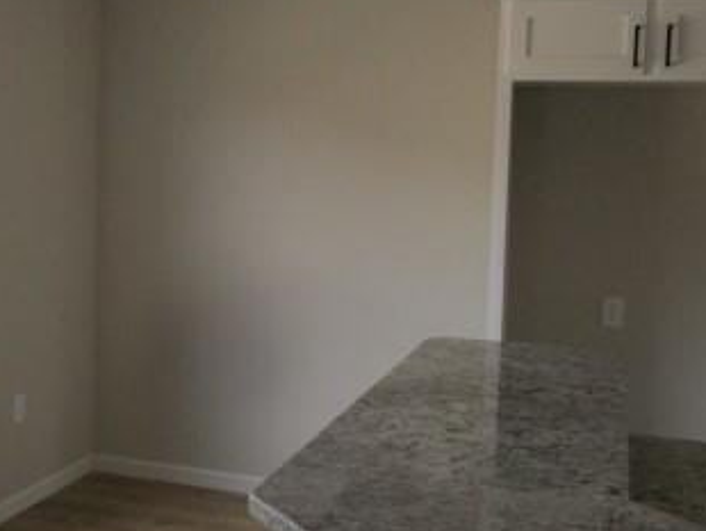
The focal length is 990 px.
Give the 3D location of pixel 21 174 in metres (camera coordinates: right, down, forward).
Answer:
(-1.39, -0.38, 4.02)

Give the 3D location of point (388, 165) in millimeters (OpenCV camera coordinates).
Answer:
(147, -437, 4371)

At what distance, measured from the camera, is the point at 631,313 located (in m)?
4.35

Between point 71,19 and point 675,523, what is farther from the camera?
point 71,19

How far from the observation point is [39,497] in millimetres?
4344

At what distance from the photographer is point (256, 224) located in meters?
4.55

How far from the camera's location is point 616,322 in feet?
14.3

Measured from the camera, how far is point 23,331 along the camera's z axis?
414cm

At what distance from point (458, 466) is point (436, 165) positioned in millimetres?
2871

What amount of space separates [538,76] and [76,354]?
242 centimetres

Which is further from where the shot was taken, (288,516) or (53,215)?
(53,215)

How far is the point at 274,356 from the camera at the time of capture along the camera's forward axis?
4.58 metres

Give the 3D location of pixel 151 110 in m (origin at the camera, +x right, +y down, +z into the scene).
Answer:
(-0.96, -0.74, 4.61)

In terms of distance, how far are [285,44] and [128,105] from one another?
0.83m

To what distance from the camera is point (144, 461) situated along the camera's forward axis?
4.77 m

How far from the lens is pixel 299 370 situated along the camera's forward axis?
456 centimetres

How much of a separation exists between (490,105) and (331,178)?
0.75 meters

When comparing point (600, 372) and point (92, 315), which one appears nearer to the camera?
point (600, 372)

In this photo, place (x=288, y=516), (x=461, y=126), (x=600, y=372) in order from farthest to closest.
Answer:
(x=461, y=126), (x=600, y=372), (x=288, y=516)

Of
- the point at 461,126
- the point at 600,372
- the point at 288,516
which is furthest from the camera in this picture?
the point at 461,126

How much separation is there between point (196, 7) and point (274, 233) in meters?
1.11

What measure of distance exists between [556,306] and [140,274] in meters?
1.90

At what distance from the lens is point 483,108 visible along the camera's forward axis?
425cm
